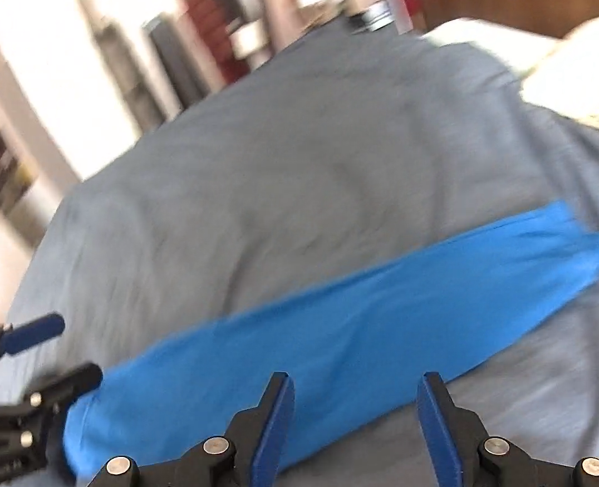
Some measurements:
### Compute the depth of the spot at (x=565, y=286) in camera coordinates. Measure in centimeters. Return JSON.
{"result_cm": 23.0}

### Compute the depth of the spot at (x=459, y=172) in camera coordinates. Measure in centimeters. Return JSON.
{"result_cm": 39.4}

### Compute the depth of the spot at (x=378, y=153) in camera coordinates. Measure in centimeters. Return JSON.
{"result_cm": 49.7}

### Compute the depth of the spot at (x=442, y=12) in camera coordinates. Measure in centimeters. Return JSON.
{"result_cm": 108.9}

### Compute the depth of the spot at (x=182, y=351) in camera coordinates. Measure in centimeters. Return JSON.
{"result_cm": 36.2}

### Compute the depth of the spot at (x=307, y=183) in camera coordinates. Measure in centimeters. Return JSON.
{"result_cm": 52.1}

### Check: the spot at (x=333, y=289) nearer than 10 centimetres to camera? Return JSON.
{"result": false}

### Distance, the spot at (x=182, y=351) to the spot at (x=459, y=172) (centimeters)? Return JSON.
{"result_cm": 39.5}

